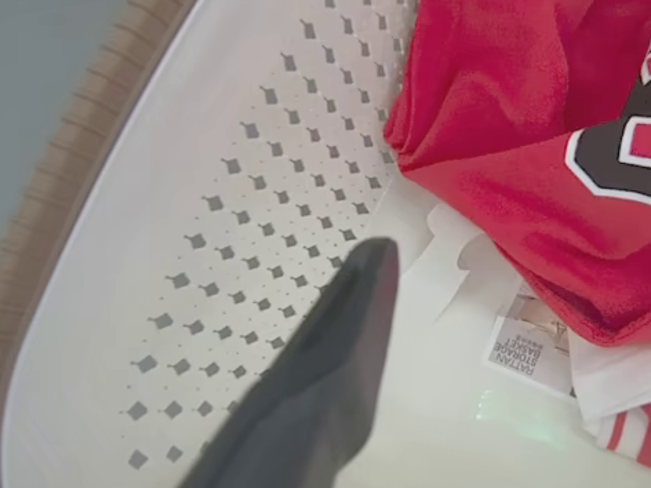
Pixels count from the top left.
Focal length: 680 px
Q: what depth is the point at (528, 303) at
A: 269 millimetres
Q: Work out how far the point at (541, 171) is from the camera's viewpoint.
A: 198 millimetres
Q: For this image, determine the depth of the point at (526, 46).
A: 224 millimetres
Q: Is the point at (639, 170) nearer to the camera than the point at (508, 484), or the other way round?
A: the point at (639, 170)
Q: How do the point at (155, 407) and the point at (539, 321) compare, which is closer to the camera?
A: the point at (155, 407)
